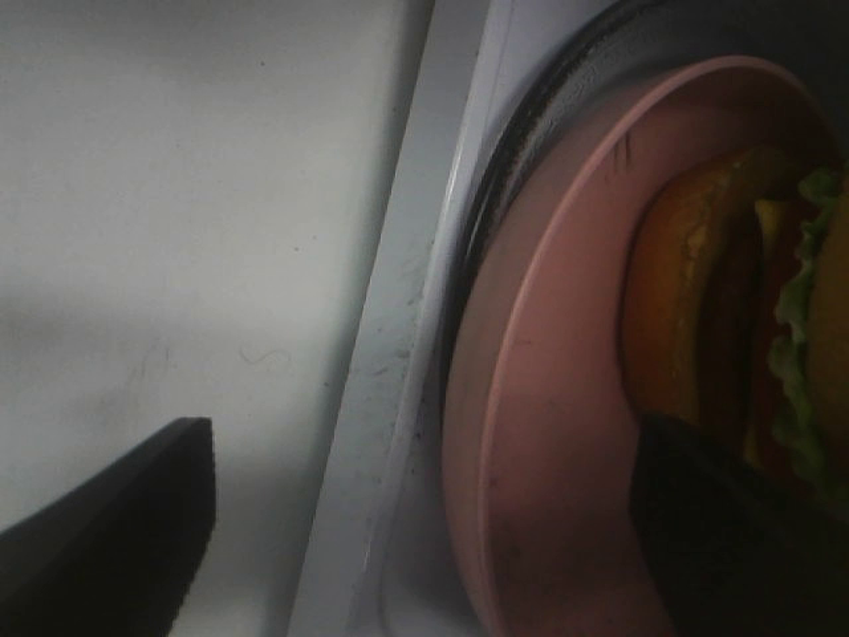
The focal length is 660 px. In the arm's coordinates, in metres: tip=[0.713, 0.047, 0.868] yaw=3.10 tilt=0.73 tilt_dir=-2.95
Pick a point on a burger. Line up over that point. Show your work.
Burger: pixel (717, 292)
Going straight down, the gripper lands at: (227, 362)
Error right in the image ≈ 0.127 m
Error up in the image ≈ 0.014 m
Image right, in the arm's axes = (cos(yaw), sin(yaw)) = (cos(3.10), sin(3.10)) = (-0.999, 0.042)
Image up, in the arm's axes = (-sin(yaw), cos(yaw)) = (-0.042, -0.999)
Move = error right × image right + error up × image up = 0.127 × (-0.999, 0.042) + 0.014 × (-0.042, -0.999) = (-0.127, -0.009) m
Goal = tip + move = (0.713, 0.047) + (-0.127, -0.009) = (0.586, 0.038) m
Length of the move = √((-0.127)² + (-0.009)²) = 0.127 m
Lined up to begin with (within 0.02 m)? 0.127 ≥ 0.02, so no
